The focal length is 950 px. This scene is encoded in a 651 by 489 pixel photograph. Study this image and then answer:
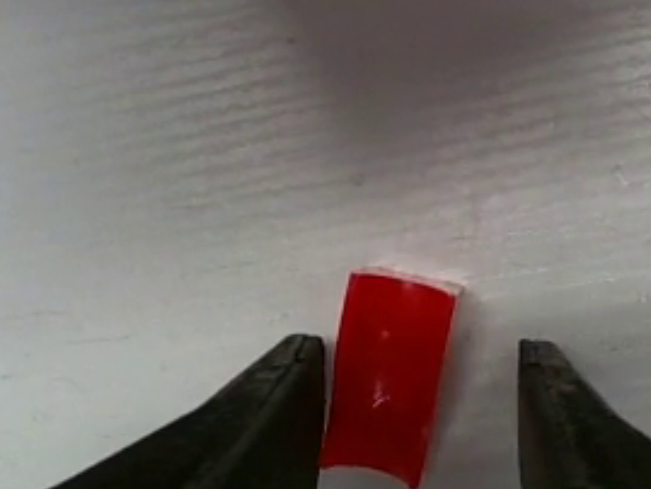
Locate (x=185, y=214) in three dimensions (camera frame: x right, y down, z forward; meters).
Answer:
(-0.023, -0.005, 0.161)

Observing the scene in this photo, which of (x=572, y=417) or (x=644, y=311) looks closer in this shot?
(x=572, y=417)

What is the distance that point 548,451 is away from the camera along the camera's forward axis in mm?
97

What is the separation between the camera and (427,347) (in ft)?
0.48

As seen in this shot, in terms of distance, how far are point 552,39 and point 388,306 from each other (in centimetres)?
5.0

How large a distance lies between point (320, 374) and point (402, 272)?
21mm

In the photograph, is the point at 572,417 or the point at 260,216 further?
the point at 260,216

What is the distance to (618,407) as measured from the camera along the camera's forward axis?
14.7cm

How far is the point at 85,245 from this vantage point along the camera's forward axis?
16.5 cm

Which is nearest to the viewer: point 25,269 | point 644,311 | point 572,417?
point 572,417

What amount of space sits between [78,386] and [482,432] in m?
0.07

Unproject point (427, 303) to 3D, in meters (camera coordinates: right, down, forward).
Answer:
(0.016, 0.009, 0.147)

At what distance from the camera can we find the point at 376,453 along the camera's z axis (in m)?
0.15

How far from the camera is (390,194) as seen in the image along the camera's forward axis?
0.505ft

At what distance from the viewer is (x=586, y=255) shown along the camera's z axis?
0.485 ft

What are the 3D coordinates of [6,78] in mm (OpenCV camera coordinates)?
(-53, -28, 167)

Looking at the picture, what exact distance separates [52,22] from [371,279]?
0.07 meters

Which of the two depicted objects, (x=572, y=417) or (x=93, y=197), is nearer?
(x=572, y=417)

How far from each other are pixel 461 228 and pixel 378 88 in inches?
1.03

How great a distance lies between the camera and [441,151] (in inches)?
5.99

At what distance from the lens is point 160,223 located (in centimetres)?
16.2

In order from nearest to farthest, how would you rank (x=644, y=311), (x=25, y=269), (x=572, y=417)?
(x=572, y=417), (x=644, y=311), (x=25, y=269)

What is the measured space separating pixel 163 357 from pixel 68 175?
3.4cm
